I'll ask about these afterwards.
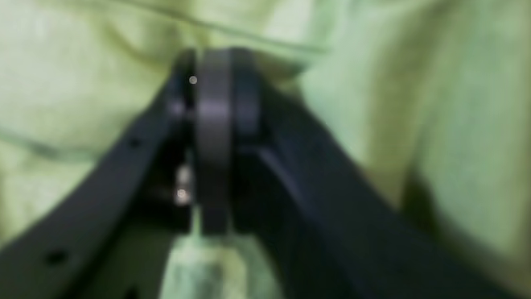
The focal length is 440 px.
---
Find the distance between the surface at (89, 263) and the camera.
~5.7 centimetres.
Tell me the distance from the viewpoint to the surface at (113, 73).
~12.3 centimetres.
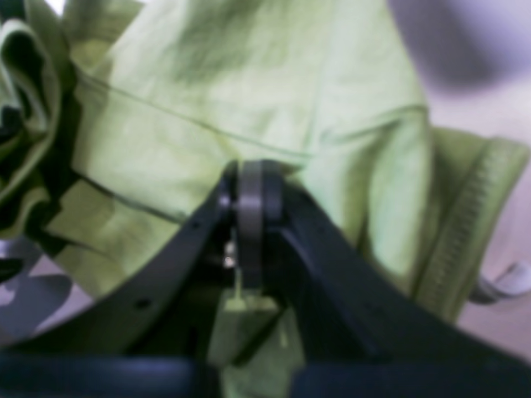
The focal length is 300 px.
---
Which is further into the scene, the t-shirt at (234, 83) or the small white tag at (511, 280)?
The t-shirt.
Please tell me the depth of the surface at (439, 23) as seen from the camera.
~10.3 centimetres.
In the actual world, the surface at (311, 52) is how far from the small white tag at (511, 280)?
~10.2 centimetres.
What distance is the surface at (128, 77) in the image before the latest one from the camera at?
~12.3 centimetres.
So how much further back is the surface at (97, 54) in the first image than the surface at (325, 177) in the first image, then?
~4.9 centimetres.
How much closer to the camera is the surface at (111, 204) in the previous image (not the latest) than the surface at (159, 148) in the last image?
6.4 centimetres.
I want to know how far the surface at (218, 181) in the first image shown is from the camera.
~9.2 centimetres.
